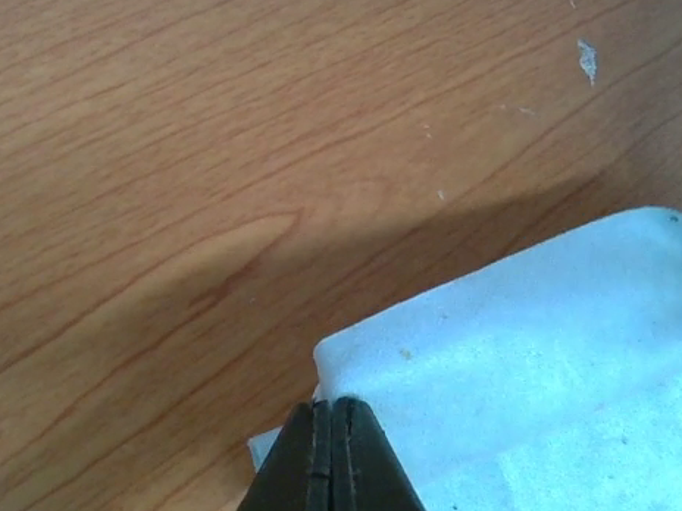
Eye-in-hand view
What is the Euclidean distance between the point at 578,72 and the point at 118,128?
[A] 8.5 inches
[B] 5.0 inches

[B] 5.0 inches

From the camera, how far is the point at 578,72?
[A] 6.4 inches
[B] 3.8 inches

[A] 6.4 inches

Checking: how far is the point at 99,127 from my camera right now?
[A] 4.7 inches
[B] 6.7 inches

[A] 4.7 inches

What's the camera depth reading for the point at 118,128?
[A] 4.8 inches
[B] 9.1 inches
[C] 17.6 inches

[A] 4.8 inches

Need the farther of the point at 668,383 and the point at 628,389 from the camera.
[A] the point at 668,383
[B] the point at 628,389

[A] the point at 668,383

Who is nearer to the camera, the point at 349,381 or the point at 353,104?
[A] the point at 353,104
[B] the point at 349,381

[B] the point at 349,381

